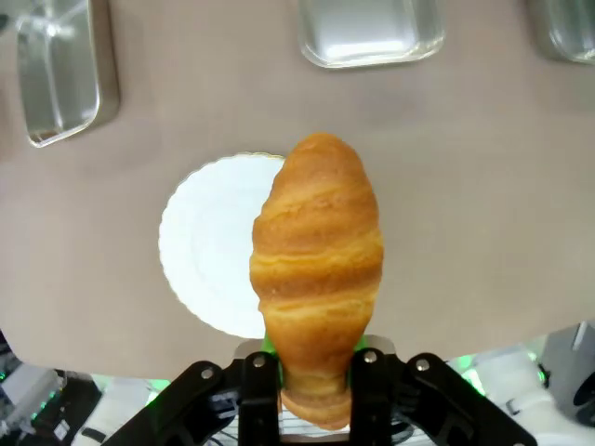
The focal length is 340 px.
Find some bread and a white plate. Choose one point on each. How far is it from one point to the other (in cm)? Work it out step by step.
Bread: pixel (317, 237), depth: about 11.6 cm
White plate: pixel (211, 211), depth: about 35.9 cm
Offset in the image plane: about 10.4 cm
Depth offset = 35.9 - 11.6 = 24.3 cm
Straight-line distance = sqrt(offset in the image plane^2 + depth offset^2) = sqrt(10.4^2 + 24.3^2) = 26.4 cm
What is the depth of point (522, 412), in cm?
39.9
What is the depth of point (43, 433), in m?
1.35
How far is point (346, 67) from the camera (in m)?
0.31
